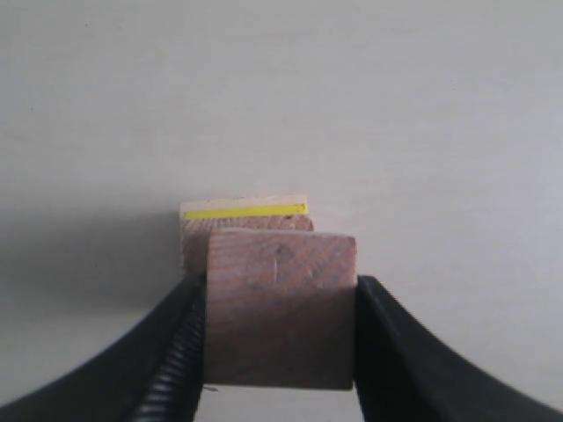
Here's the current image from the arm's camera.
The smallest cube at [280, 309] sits 98 millimeters from the camera.
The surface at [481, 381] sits 69 millimeters from the camera.
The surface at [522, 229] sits 353 millimeters from the camera.
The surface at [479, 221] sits 352 millimeters from the camera.
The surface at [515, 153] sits 358 millimeters from the camera.
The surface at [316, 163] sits 348 millimeters from the camera.
